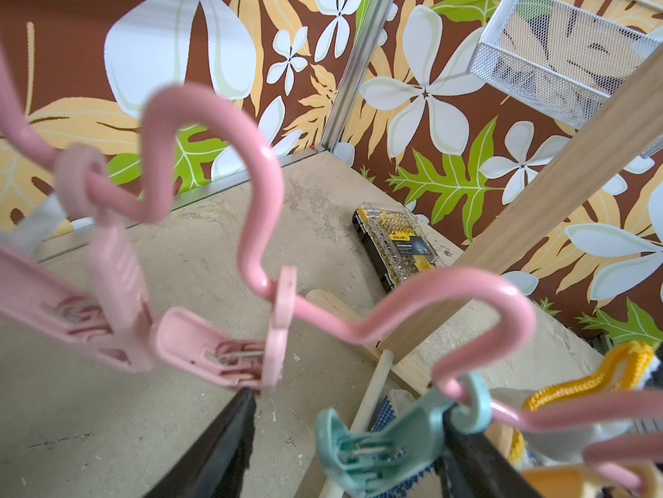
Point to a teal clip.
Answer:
(380, 444)

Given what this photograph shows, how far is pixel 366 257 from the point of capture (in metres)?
0.436

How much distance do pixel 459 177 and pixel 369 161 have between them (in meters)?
0.216

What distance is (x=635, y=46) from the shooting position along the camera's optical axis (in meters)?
0.377

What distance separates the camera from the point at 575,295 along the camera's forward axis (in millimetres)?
565

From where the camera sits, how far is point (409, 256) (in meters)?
0.410

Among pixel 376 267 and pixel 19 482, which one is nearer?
pixel 19 482

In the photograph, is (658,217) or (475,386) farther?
(658,217)

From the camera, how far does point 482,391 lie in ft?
0.208

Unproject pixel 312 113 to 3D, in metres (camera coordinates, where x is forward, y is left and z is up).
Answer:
(0.582, 0.038, 0.266)

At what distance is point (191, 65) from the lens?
1.022 ft

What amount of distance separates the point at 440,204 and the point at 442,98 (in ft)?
0.681

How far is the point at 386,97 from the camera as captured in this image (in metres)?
0.597

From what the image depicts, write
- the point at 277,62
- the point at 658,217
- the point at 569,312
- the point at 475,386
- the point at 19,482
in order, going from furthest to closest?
1. the point at 569,312
2. the point at 658,217
3. the point at 277,62
4. the point at 19,482
5. the point at 475,386

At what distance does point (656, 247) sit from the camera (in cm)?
46.1

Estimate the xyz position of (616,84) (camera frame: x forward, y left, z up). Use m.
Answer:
(0.404, -0.444, 0.239)

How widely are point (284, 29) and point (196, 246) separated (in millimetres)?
302

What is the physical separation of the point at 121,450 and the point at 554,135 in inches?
26.99

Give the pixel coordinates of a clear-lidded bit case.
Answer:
(398, 246)
